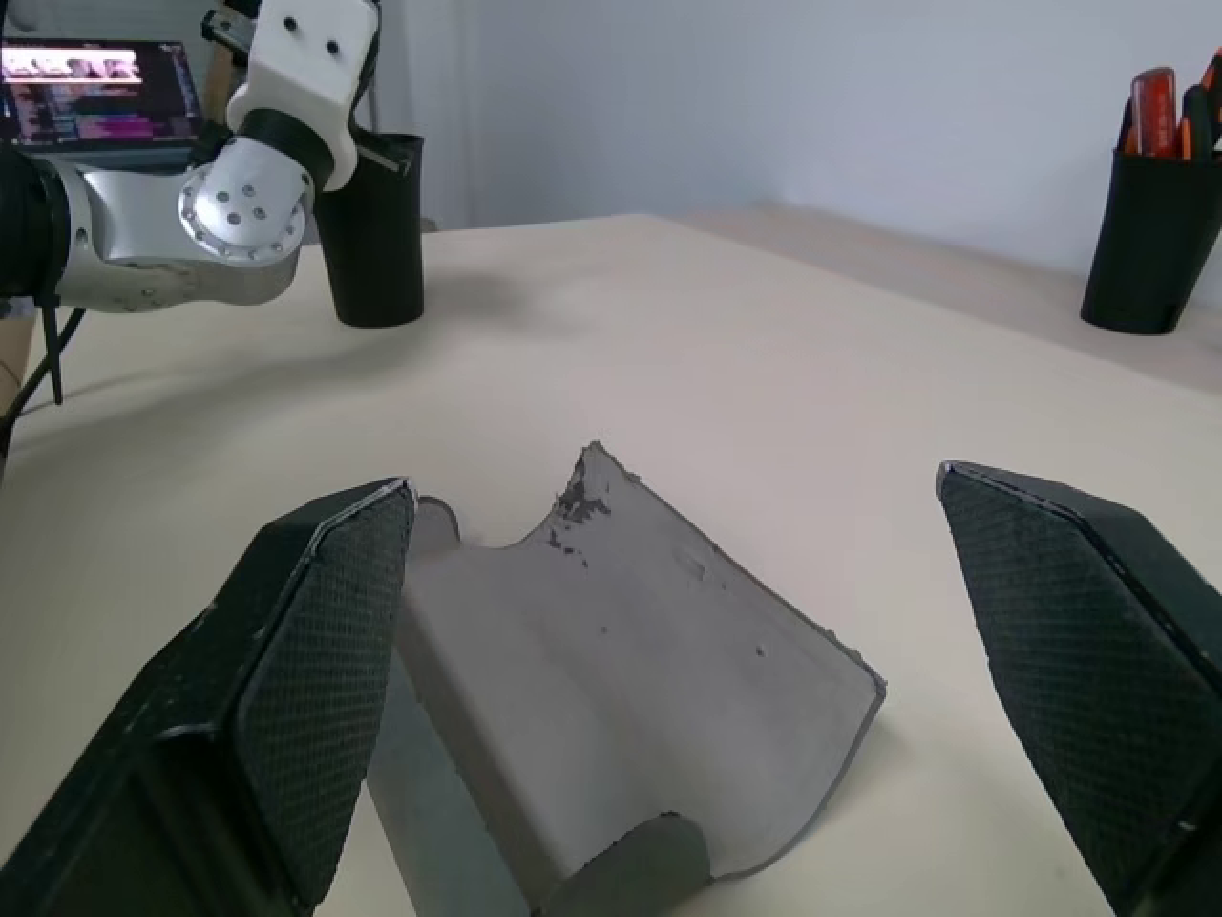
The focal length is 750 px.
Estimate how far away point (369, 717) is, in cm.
8.2
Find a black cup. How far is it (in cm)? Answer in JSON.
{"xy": [367, 218], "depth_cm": 47.4}
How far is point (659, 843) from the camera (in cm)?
15.6
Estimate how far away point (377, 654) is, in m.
0.085
